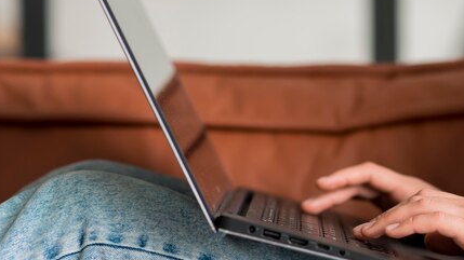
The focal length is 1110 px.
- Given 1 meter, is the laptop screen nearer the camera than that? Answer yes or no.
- yes
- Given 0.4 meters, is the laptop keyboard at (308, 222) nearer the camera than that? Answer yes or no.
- no
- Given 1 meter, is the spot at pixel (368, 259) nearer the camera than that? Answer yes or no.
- yes
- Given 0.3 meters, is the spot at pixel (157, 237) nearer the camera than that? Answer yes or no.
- no
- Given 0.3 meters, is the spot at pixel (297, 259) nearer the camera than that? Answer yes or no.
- no
